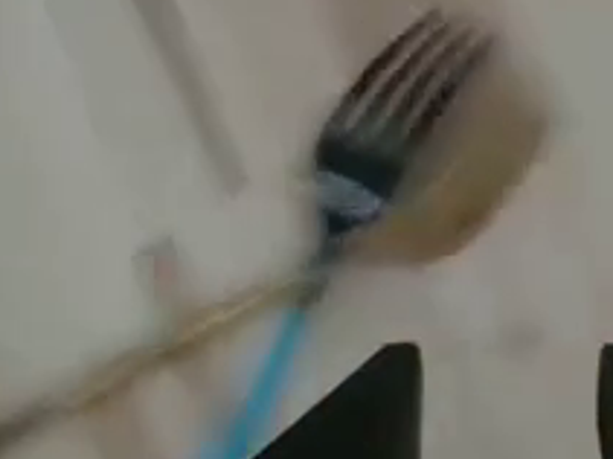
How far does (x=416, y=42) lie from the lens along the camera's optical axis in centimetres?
26.1

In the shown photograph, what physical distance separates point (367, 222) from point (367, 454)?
0.18 metres

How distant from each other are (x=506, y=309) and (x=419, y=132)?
52 mm

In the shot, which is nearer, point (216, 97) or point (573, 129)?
point (573, 129)

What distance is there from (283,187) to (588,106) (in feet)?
0.30

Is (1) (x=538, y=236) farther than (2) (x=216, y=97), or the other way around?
(2) (x=216, y=97)

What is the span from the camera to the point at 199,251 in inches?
11.43

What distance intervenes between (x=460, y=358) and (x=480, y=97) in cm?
7.1

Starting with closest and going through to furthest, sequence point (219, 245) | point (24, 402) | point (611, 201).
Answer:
point (611, 201) < point (219, 245) < point (24, 402)

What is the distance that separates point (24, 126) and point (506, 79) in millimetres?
164

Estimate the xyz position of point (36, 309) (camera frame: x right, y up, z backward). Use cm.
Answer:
(-8.5, -2.6, -31.8)

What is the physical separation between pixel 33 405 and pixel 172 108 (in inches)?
4.15

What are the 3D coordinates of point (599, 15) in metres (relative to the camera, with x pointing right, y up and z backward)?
(0.077, 0.056, -0.238)

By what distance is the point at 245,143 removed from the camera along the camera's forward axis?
285 mm

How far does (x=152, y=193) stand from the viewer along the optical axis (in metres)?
0.30

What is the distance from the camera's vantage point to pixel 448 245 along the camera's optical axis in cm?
25.3

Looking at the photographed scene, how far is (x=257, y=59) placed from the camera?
11.24 inches

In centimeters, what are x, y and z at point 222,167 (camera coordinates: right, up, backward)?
(-2.4, 1.9, -28.9)

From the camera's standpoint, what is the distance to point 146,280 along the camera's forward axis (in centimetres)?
29.9

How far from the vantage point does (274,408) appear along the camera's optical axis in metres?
0.28

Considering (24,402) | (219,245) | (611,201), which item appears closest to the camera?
(611,201)

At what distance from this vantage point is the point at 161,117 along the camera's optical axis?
0.30 metres

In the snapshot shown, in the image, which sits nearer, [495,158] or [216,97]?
[495,158]
